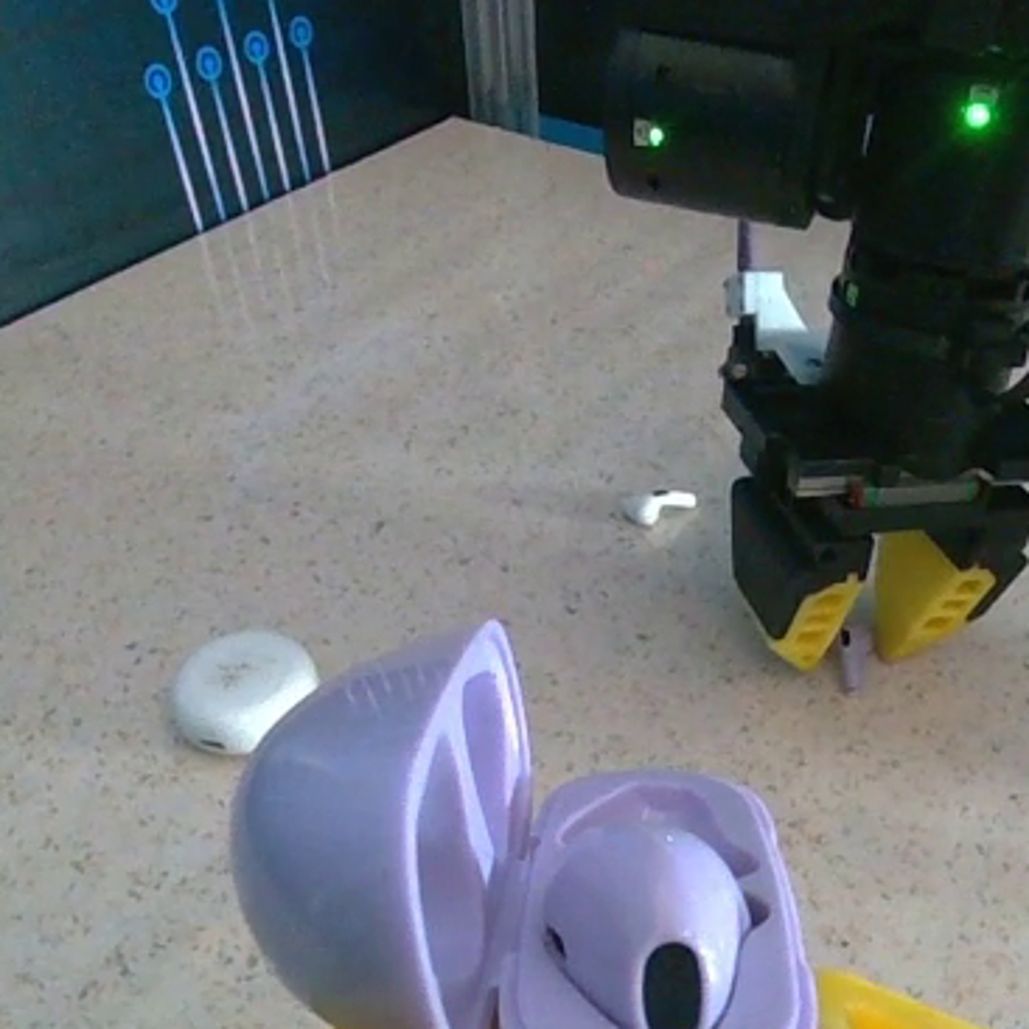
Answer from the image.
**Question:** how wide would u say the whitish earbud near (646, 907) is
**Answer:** approx. 0.013 meters

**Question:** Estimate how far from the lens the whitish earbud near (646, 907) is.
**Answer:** approx. 0.065 meters

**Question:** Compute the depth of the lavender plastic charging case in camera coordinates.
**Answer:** approx. 0.060 meters

